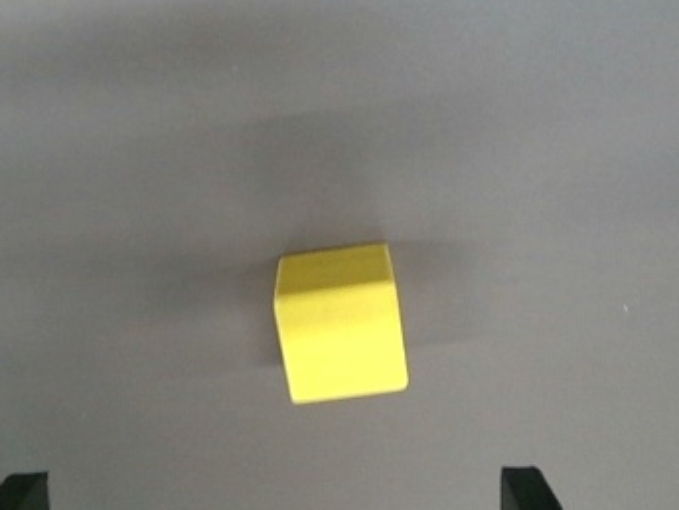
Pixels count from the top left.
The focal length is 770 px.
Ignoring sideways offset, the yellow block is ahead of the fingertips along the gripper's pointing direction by 0.147 m.
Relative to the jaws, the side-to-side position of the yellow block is 0.018 m to the right.
